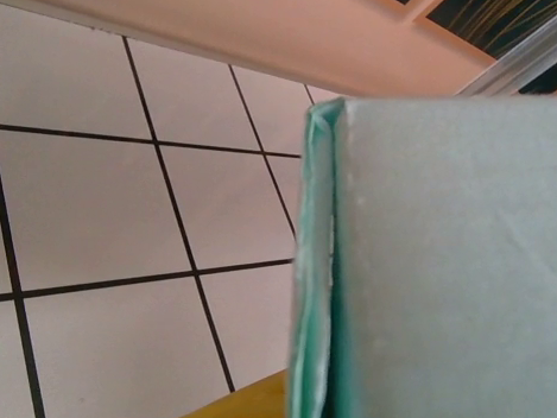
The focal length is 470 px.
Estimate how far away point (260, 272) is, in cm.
33.7
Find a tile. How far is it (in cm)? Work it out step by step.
Pixel: (126, 354)
Opposite edges: (44, 401), (219, 368)
Size in pixels = √((219 - 44)² + (401 - 368)²) = 178 px
Actual size ≈ 9.2 cm
Depth = focal length · actual size / size in pixels = 470 · 9.2 / 178 = 24.3 cm
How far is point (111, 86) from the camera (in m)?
0.328
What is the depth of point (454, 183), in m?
0.075
